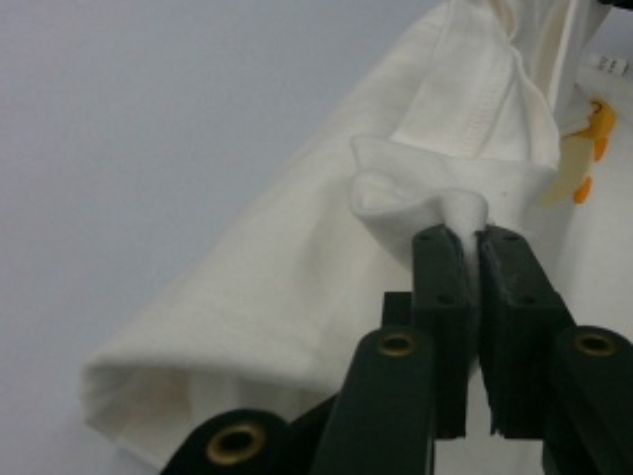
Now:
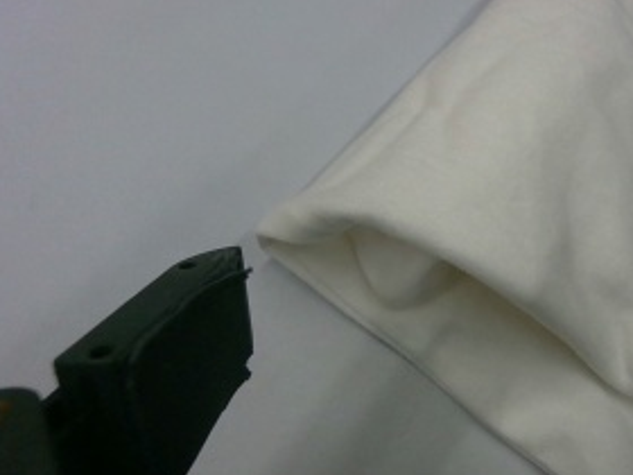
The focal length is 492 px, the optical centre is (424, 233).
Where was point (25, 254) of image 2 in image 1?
out of view
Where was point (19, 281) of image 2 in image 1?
out of view
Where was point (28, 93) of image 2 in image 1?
out of view
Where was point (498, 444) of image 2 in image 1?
out of view
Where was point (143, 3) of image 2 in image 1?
[4, 201]
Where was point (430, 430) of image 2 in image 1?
out of view
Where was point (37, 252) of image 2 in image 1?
out of view
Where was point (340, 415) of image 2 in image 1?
out of view
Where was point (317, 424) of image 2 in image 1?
out of view
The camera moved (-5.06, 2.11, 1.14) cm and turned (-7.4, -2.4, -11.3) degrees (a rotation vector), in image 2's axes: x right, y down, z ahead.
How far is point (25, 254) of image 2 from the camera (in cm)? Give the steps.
In image 1: out of view, so can't triangulate
Depth ≈ 15.1 cm
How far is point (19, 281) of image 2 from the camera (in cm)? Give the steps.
In image 1: out of view, so can't triangulate
Depth ≈ 14.7 cm
